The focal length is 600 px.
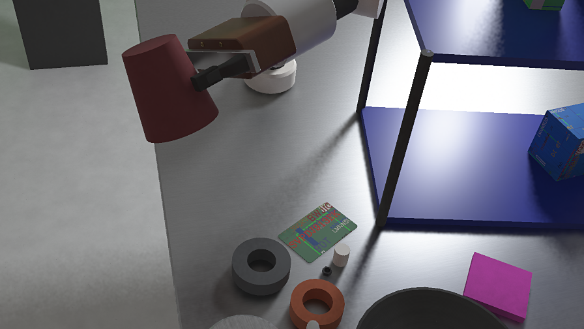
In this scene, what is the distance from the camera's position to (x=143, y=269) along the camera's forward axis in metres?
1.62

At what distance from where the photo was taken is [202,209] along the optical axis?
0.73m

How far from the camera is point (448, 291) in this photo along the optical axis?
63.9 centimetres

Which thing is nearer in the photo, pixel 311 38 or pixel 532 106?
pixel 311 38

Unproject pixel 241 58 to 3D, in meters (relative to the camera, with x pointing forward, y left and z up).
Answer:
(0.540, 0.046, 0.096)

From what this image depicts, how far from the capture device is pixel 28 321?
1.48 meters

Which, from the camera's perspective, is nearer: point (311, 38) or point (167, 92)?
point (167, 92)

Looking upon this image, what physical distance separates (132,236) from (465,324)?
1246 mm

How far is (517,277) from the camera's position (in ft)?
2.23

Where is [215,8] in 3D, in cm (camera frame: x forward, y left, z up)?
(108.5, 13.9, 28.3)

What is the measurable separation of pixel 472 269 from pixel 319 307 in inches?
7.23

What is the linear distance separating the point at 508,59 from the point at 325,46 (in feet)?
1.58

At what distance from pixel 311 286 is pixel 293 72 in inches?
15.02

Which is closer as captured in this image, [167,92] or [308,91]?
[167,92]

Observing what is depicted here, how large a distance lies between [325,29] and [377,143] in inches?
9.52

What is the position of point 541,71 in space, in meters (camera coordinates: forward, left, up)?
(1.020, -0.427, 0.159)

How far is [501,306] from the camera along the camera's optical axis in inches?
25.51

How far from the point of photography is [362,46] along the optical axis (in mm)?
1032

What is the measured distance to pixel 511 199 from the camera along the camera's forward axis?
770 millimetres

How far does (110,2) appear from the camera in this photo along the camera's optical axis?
103.93 inches

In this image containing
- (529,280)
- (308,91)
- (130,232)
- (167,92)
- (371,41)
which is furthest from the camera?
(130,232)

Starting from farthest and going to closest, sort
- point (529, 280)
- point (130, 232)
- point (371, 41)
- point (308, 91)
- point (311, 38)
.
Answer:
point (130, 232)
point (308, 91)
point (371, 41)
point (529, 280)
point (311, 38)

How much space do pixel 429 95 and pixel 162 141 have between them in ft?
1.72
